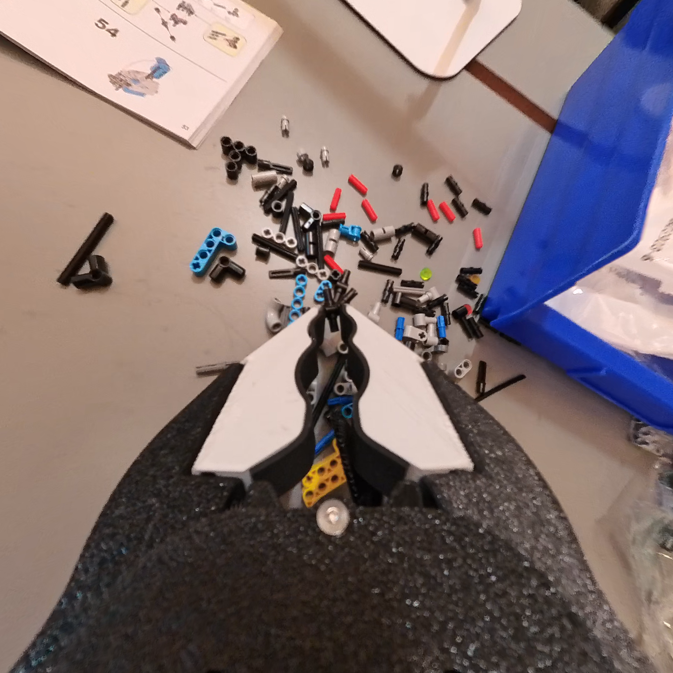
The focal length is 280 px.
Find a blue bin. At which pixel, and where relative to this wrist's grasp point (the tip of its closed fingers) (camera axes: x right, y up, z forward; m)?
[582, 218], offset (0.130, 0.047, -0.004)

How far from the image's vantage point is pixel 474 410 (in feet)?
0.254

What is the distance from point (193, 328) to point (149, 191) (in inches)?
3.56

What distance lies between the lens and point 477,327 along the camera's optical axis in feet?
0.658

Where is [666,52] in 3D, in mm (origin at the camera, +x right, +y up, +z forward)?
(177, 152, 151)

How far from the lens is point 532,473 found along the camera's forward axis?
2.45 inches

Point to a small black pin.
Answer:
[332,317]

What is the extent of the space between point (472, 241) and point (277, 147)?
0.159m

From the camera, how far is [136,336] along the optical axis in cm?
15.9

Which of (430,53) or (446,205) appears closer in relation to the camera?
(446,205)

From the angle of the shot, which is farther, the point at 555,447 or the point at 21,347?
the point at 555,447

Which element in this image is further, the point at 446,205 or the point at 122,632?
the point at 446,205

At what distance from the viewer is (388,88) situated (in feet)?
0.747

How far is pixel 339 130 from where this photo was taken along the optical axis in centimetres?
21.1

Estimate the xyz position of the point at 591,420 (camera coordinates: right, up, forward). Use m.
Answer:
(0.192, -0.063, 0.212)

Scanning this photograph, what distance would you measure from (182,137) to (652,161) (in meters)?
0.246

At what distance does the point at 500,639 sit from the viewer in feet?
0.126

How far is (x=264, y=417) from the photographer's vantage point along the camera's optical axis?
0.076 meters

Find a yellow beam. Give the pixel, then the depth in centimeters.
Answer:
[322,477], 15.9 centimeters

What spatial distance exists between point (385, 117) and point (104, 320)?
24.3cm
